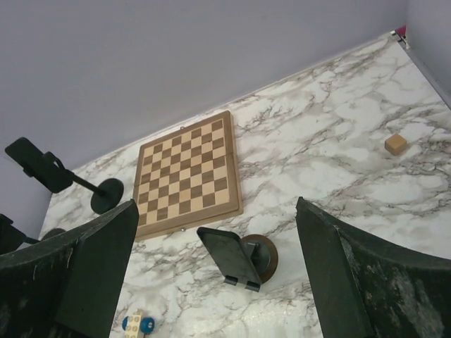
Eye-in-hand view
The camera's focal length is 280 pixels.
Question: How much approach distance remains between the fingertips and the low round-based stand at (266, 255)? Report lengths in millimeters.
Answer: The along-axis distance from the fingertips to the low round-based stand at (266, 255) works out to 125 mm.

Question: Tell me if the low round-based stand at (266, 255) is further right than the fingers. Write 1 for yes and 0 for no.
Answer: 1

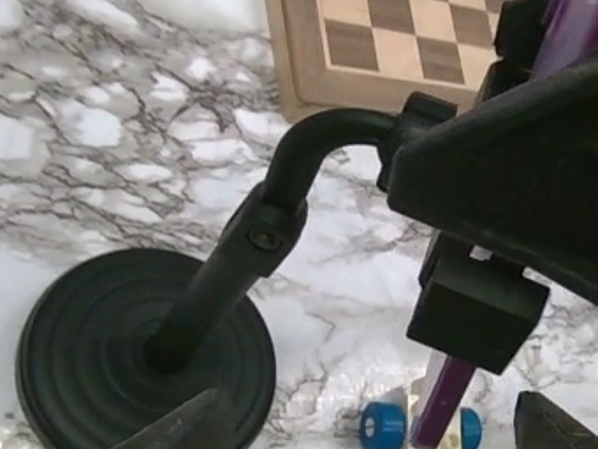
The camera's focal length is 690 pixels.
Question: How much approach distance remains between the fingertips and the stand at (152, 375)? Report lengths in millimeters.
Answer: The along-axis distance from the fingertips to the stand at (152, 375) works out to 98 mm.

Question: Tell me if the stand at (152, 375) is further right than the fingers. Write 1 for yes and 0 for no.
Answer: 0

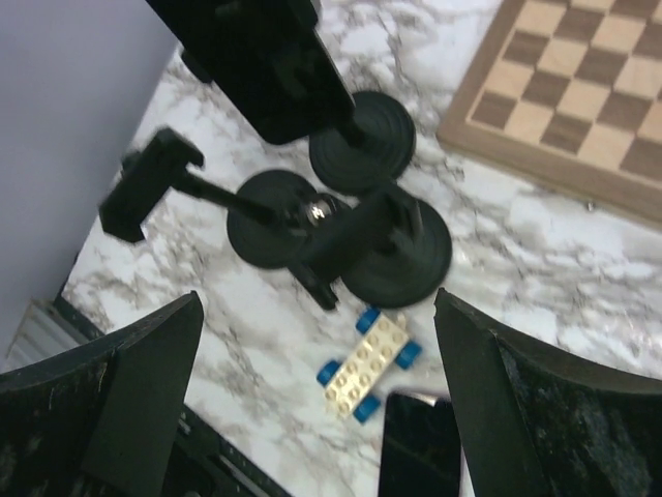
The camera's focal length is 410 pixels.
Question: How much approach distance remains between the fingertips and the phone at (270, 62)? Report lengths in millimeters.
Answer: The along-axis distance from the fingertips to the phone at (270, 62) works out to 163 mm.

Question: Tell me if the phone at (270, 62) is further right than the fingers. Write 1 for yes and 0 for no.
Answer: 0

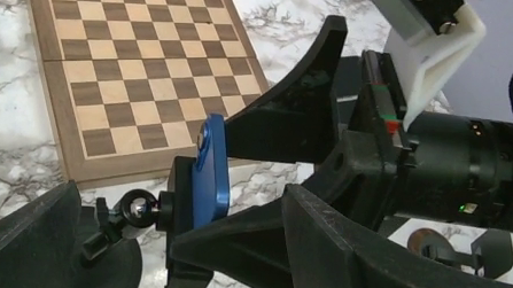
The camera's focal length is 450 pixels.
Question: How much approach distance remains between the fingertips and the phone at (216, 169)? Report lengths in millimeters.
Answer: The along-axis distance from the fingertips to the phone at (216, 169) works out to 57 mm.

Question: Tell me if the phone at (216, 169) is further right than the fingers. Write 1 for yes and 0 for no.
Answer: 1

